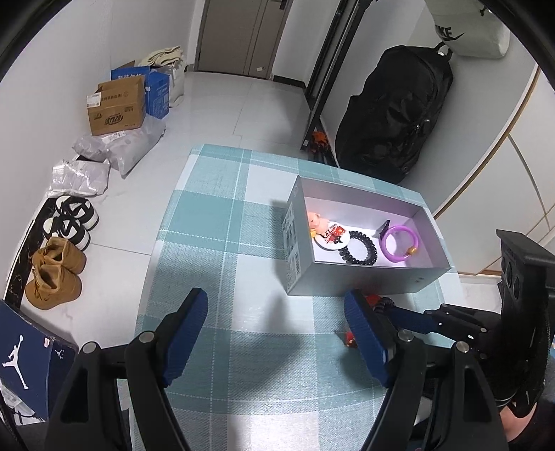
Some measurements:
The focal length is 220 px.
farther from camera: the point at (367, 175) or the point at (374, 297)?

The point at (367, 175).

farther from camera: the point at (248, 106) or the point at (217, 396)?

The point at (248, 106).

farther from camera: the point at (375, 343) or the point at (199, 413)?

The point at (199, 413).

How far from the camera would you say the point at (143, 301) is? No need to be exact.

About 150 mm.

